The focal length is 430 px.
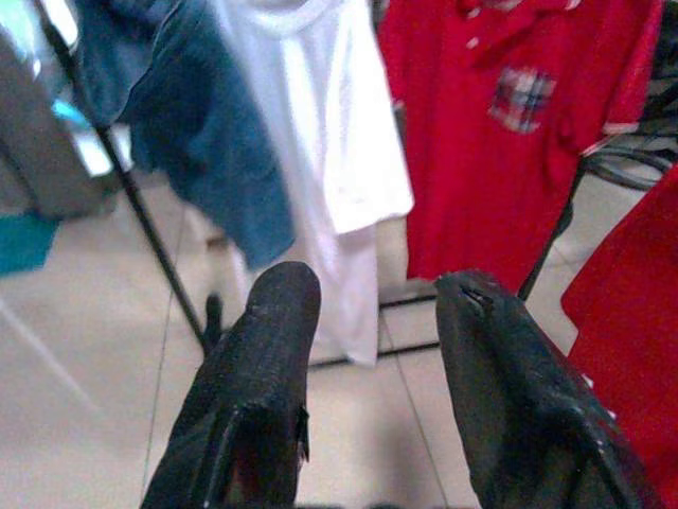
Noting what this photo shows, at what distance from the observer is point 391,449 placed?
33.97 inches

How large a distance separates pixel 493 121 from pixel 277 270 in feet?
2.186

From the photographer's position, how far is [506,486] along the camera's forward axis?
69 millimetres

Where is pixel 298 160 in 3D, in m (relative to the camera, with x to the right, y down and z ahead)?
(-0.061, -0.125, 0.586)

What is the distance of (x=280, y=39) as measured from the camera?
496mm

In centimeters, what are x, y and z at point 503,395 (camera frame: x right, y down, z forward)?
(2.5, 2.2, 6.7)

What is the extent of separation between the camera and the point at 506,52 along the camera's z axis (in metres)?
0.602

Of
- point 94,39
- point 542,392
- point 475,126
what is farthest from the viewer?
point 475,126

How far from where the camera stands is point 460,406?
88mm

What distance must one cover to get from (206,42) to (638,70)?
1.644ft

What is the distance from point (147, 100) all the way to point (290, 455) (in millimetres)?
522

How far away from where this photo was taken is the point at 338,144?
538 millimetres

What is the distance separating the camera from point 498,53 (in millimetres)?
608

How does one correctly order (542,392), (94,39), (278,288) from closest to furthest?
(542,392)
(278,288)
(94,39)

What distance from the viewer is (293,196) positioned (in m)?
0.642

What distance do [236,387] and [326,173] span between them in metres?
0.517

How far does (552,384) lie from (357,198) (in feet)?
1.736

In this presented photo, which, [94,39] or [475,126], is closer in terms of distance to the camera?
[94,39]

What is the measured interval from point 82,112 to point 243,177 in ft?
0.709

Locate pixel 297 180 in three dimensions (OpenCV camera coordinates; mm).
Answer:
(-66, -102, 613)

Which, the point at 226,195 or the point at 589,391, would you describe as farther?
the point at 226,195

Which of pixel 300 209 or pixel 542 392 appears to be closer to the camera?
pixel 542 392

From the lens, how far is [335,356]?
101.1 cm
